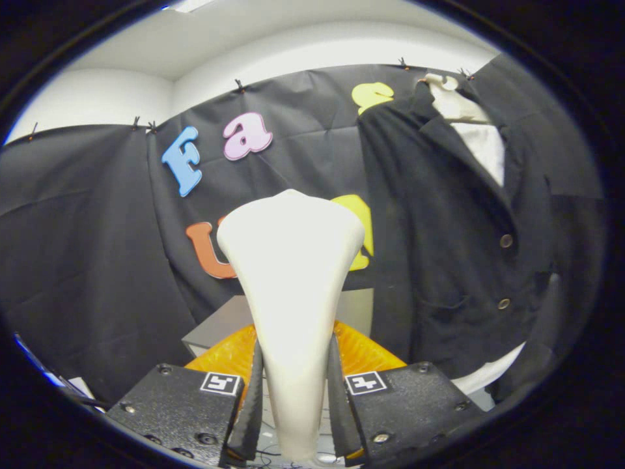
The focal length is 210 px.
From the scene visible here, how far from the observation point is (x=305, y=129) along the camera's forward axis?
702 mm

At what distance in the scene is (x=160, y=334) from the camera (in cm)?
68.9

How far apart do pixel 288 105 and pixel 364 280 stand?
0.848 metres

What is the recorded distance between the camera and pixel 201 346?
395mm

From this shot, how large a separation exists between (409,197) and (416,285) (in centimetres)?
14.5

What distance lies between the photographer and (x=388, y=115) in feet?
0.907

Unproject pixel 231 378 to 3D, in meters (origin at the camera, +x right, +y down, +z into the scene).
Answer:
(-0.031, 0.065, 0.062)

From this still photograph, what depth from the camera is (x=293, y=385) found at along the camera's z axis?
8.5cm

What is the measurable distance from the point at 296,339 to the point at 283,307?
0.84 inches

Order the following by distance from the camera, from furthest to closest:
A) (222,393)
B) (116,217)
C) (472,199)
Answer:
(116,217)
(472,199)
(222,393)

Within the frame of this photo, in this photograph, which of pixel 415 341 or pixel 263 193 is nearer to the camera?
pixel 415 341

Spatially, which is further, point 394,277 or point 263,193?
point 263,193

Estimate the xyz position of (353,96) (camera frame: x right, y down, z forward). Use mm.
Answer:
(172, -614, 654)

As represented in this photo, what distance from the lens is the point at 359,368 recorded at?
0.261 ft

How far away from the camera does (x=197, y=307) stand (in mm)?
900

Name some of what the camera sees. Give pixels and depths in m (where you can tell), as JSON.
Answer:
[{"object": "cream-white plastic garment steamer", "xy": [292, 273]}, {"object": "dark buttoned jacket", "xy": [448, 247], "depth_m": 0.251}]

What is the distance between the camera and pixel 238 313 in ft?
1.836

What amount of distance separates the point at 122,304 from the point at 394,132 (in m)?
1.065
